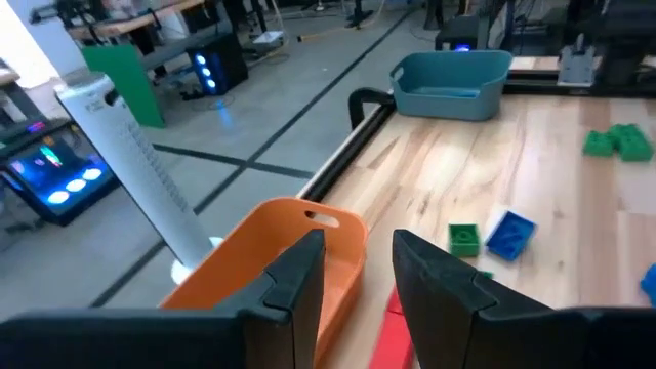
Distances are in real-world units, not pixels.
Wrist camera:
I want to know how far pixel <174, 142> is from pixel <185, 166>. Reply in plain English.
Just about 0.51 m.
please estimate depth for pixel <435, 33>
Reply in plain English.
Around 3.93 m.
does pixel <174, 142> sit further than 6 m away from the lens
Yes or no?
no
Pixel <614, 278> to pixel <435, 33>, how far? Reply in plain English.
Straight line: 4.19 m.
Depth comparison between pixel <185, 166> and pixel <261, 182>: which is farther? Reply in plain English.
Looks like pixel <185, 166>.
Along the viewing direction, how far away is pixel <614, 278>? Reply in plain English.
It's about 0.33 m away.
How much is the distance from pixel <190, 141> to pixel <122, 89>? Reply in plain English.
My estimate is 1.01 m.
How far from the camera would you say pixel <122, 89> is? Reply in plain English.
The depth is 3.16 m.
